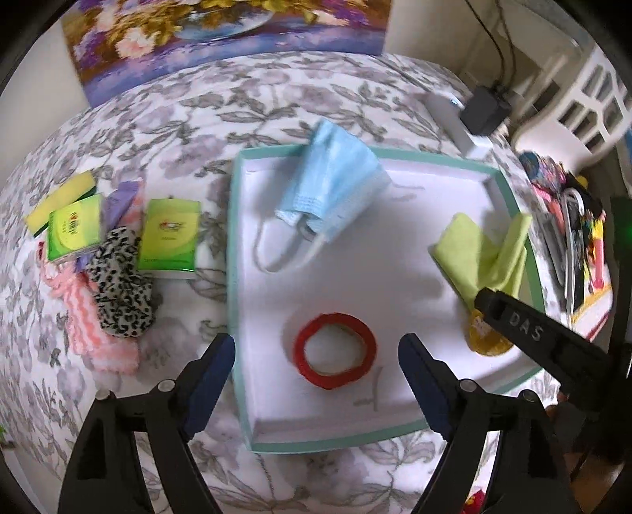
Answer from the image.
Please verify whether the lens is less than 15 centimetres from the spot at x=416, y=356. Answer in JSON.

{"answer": true}

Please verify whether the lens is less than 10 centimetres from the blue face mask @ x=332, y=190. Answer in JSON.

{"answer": false}

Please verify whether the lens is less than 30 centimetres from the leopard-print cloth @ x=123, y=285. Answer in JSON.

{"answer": true}

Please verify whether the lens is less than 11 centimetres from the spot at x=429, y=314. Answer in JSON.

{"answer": false}

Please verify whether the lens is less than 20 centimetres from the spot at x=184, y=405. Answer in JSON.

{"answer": true}

